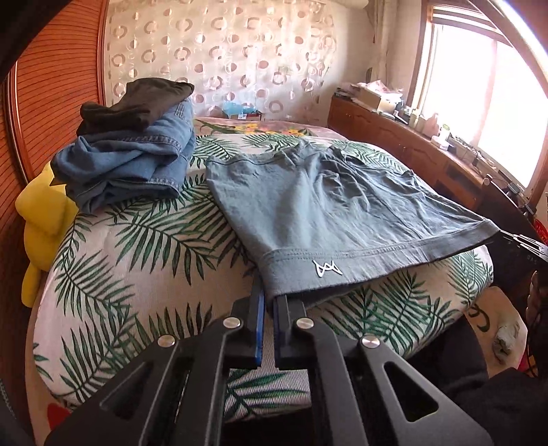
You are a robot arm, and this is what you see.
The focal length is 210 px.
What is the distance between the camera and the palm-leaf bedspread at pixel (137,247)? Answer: Its depth is about 179 mm.
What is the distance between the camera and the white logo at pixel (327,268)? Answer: Its depth is about 135 mm.
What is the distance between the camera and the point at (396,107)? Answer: Its depth is about 1452 mm.
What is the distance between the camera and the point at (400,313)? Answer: Its depth is about 158 mm.
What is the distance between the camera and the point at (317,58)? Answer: Its depth is about 1569 mm.
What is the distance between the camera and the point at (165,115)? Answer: Its depth is about 228 mm.
